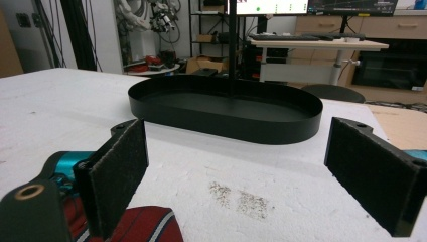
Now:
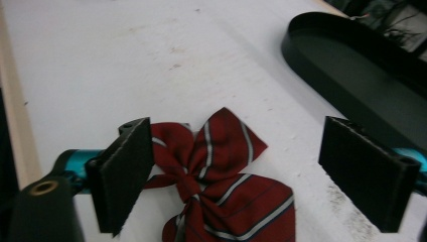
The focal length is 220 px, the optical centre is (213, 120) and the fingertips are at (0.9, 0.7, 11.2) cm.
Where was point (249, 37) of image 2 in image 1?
[97, 114]
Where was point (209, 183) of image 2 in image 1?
out of view
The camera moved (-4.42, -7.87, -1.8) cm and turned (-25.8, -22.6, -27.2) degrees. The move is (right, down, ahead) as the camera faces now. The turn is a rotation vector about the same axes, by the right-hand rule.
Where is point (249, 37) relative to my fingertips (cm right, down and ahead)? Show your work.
Match in image 1: (97, 114)
Lens distortion: small
Without the rotation = (97, 114) rotated by (25.8, 22.6, 27.2) degrees = (222, -22)
Parallax in y = -22 - 37 = -59 px
Pixels from centre = -22 - 120 = -142 px
Depth = (focal length * move down - pixels from centre * move ahead) / parallax = (220 * (-7.87) - (-142) * (-1.8)) / (-59) = (-1731.4 - 255.6) / (-59) = -1987 / (-59) = 33.7 cm
Right of the camera = (x - centre x) * depth / focal length = (249 - 213) * 33.7 / 220 = 5.5 cm
Down from the camera = (y - centre y) * depth / focal length = (37 - 120) * 33.7 / 220 = -12.7 cm
Offset = (right, down, depth) - fingertips = (5.5, -12.7, 33.7) - (0.9, 0.7, 11.2) = (4.6, -13.4, 22.5) cm
Between the fingers? no
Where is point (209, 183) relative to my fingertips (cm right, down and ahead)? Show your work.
Match in image 1: out of view, so can't triangulate
Estimated depth ≈ 18.7 cm
Right of the camera = (x - centre x) * depth / focal length = (209 - 213) * 18.7 / 220 = -0.3 cm
Down from the camera = (y - centre y) * depth / focal length = (183 - 120) * 18.7 / 220 = 5.4 cm
Offset = (right, down, depth) - fingertips = (-0.3, 5.4, 18.7) - (0.9, 0.7, 11.2) = (-1.2, 4.7, 7.5) cm
Between the fingers? no
